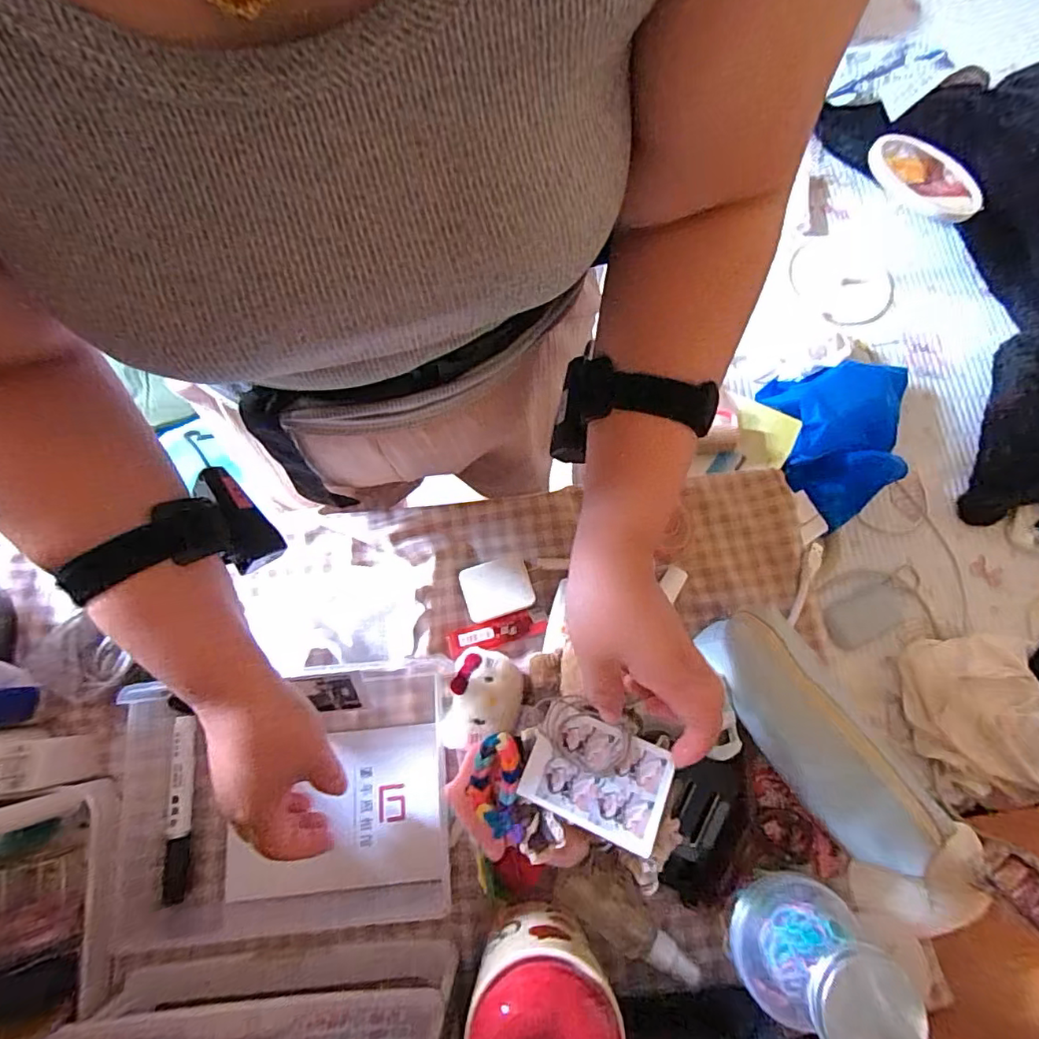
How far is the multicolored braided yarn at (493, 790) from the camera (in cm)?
36.6
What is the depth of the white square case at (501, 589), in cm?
46.4
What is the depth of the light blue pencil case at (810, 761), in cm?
40.2
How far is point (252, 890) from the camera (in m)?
0.38
